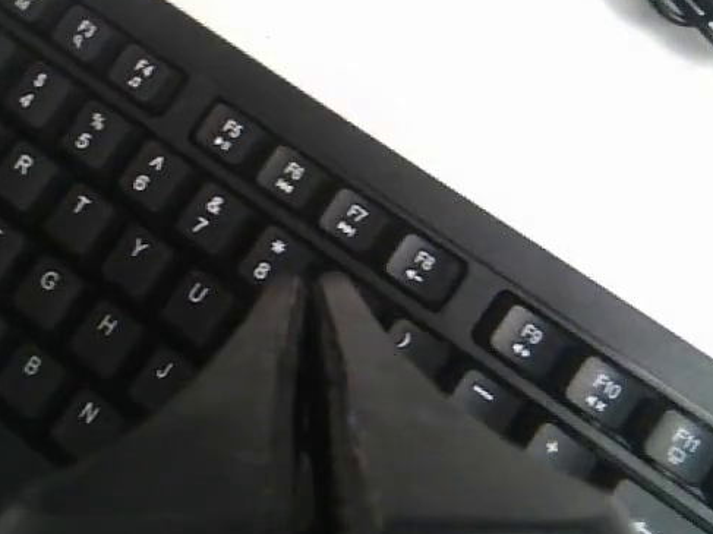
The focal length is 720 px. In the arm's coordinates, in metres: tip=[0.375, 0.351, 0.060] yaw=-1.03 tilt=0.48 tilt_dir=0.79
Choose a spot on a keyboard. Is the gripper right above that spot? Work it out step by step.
Keyboard: pixel (76, 183)
Where the gripper would land: (329, 327)
Offset right in the picture ≈ -0.065 m
Offset up in the picture ≈ 0.033 m
Picture right, in the arm's axes = (cos(yaw), sin(yaw)) = (cos(-1.03), sin(-1.03)) = (0.515, -0.857)
Picture up, in the arm's axes = (-sin(yaw), cos(yaw)) = (0.857, 0.515)
Move = offset right × picture right + offset up × picture up = -0.065 × (0.515, -0.857) + 0.033 × (0.857, 0.515) = (-0.005, 0.073) m
Goal = tip + move = (0.375, 0.351) + (-0.005, 0.073) = (0.370, 0.424) m
Distance to move = √((-0.005)² + 0.073²) = 0.073 m
Lined up (within 0.02 m)? 0.073 ≥ 0.02, so no
